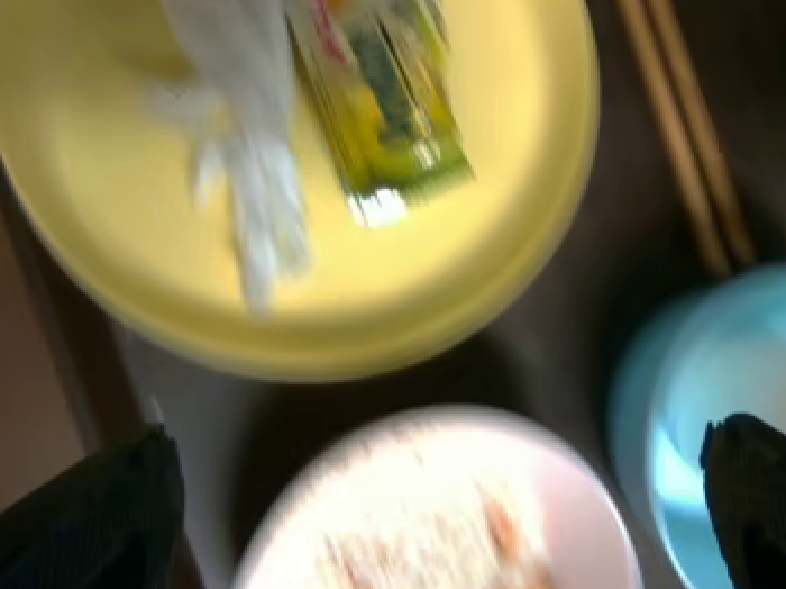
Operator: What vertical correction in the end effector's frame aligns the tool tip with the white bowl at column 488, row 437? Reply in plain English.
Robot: The gripper's vertical error to the white bowl at column 488, row 437, expressed in its own frame, is 8.5 cm down.
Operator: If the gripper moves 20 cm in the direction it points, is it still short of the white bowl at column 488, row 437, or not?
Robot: nope
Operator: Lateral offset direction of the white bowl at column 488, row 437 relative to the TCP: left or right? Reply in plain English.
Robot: For alignment with the white bowl at column 488, row 437, the direction of travel is right.
